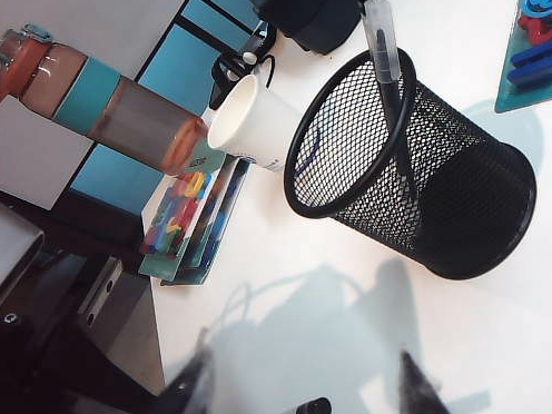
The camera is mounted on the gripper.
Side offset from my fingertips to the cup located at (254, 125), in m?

0.075 m to the left, more or less.

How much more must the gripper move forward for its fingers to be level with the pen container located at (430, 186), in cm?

Something like 12.9 cm.

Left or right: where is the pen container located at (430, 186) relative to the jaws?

The pen container located at (430, 186)? right.

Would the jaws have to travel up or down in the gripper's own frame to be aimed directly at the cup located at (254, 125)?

In the gripper's frame, pointing straight at the cup located at (254, 125) requires the gripper to move down.

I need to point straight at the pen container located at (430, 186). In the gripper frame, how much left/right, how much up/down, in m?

It's 0.042 m to the right and 0.048 m down.

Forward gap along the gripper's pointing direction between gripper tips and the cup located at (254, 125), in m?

About 0.295 m along the axis.

